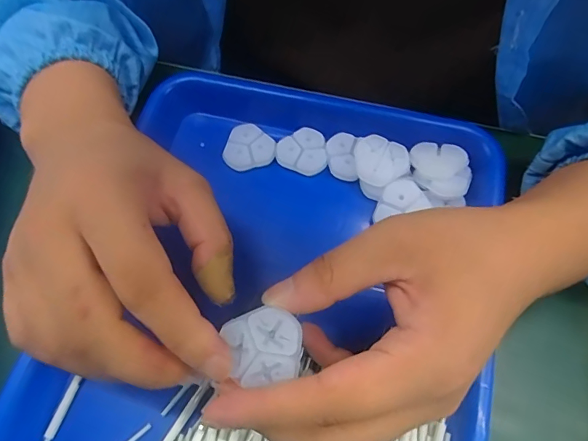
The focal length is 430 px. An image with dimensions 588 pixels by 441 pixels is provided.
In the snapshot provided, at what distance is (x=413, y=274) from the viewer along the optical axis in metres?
0.177

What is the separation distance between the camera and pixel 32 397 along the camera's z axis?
237mm

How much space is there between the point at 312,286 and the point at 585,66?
0.229 m

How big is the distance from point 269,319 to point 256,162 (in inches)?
5.88

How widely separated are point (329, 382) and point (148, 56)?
0.271 meters

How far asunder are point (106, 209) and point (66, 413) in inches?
5.81

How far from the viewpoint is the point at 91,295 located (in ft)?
0.550

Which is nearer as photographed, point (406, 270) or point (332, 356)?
point (406, 270)

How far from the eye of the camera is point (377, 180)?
28.9cm

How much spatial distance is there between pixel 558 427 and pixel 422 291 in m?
0.167

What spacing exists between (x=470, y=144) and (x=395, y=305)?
0.160m

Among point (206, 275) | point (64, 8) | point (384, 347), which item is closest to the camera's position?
point (384, 347)

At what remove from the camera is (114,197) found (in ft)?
0.584

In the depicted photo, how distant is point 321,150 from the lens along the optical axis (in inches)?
12.02

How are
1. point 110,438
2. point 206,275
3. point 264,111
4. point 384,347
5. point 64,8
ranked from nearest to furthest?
1. point 384,347
2. point 206,275
3. point 110,438
4. point 64,8
5. point 264,111

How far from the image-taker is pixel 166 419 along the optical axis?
0.243 meters

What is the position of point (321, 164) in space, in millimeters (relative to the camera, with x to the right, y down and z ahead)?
(19, -39, 302)

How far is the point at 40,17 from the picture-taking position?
26.5cm

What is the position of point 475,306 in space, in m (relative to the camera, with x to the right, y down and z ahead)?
(0.070, 0.033, 0.165)

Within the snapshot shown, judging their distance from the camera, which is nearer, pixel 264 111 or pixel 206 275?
pixel 206 275

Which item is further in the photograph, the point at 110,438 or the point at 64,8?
the point at 64,8

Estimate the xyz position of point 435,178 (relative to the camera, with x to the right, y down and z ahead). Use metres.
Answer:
(0.093, -0.027, 0.283)

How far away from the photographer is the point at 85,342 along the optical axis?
16.5 cm
